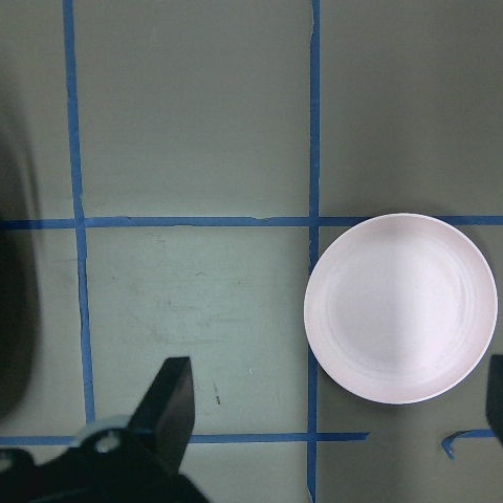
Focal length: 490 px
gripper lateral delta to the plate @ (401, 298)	right by 3 in
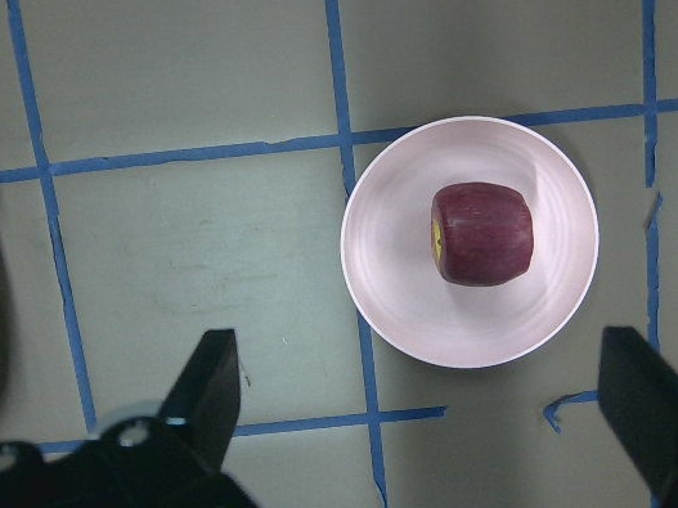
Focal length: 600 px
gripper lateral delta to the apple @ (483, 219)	right by 2 in
